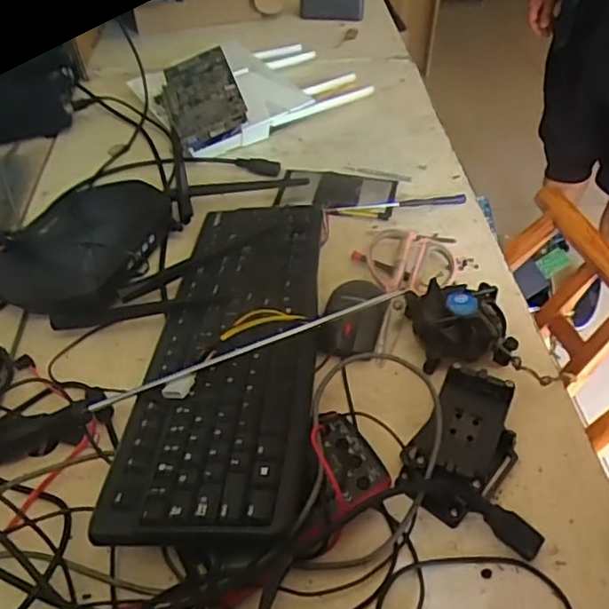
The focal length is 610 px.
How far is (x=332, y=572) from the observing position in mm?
461

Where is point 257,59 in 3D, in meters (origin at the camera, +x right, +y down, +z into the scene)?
(-0.064, -0.327, 0.813)

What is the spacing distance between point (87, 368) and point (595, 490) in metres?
0.464

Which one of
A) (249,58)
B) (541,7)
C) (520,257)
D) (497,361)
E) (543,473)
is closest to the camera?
(543,473)

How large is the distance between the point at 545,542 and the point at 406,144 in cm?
55.8

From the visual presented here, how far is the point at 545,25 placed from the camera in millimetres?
1251

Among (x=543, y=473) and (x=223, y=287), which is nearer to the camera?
(x=543, y=473)

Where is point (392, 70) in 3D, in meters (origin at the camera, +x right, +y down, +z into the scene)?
(0.135, -0.356, 0.926)

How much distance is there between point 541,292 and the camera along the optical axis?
4.279 feet

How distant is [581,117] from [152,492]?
4.196 ft

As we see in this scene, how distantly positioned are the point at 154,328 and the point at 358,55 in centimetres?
54.9

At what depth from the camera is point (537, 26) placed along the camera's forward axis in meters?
1.258

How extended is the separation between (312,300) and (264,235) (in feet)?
0.360

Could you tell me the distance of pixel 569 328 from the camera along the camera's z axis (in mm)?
912

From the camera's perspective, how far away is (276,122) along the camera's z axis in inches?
31.60

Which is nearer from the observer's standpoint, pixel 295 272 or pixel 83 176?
pixel 295 272

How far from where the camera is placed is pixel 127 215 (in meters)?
0.663

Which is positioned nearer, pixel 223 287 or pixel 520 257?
pixel 223 287

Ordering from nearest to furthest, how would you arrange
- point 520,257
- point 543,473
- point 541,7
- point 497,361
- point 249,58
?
point 543,473, point 497,361, point 249,58, point 520,257, point 541,7

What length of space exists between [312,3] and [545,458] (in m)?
0.691

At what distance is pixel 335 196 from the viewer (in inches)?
31.08

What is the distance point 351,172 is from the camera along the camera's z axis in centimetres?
79.7

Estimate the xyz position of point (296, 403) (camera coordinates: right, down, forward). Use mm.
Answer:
(-6, 80, 495)
